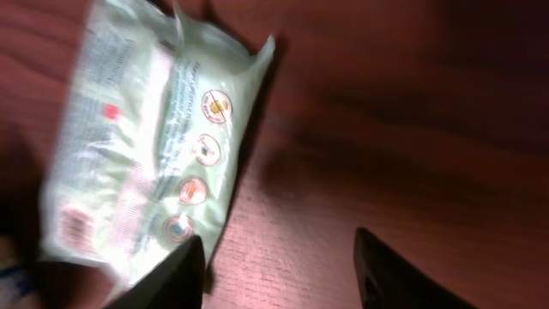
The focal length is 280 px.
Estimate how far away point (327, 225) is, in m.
0.125
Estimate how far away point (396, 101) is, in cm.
11.4
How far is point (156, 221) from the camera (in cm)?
11.6
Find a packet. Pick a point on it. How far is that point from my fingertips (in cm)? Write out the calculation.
Where the fingertips would meet: pixel (271, 255), depth ≈ 9.5 cm
Packet: pixel (138, 189), depth ≈ 11.6 cm
Ahead = object depth - fingertip depth = 11.6 - 9.5 = 2.1 cm
Right of the fingertips ≈ -5.5 cm
Down from the fingertips ≈ -2.0 cm
Straight-line distance = √(ahead² + right² + down²) = √(2.1² + (-5.5)² + (-2.0)²) = 6.2 cm
